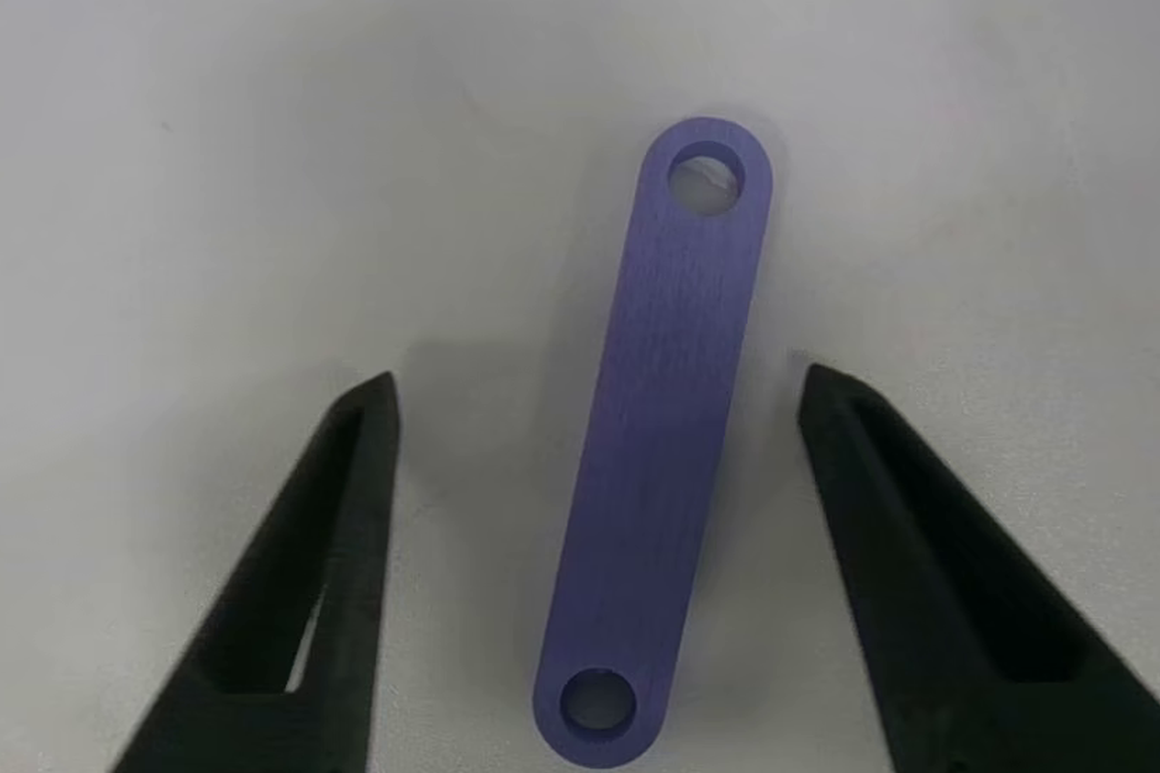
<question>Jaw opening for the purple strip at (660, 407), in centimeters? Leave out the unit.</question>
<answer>1.8</answer>
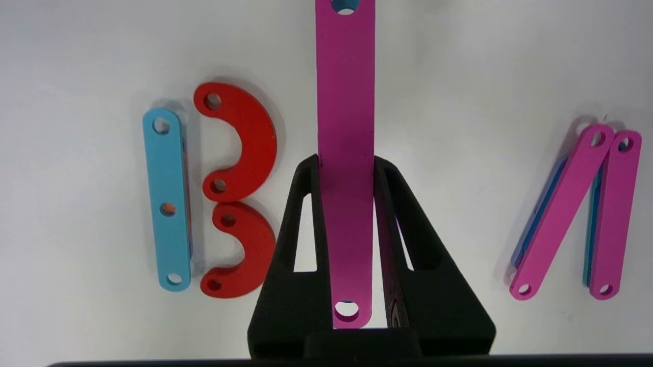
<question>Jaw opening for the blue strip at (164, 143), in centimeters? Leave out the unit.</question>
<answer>2.1</answer>
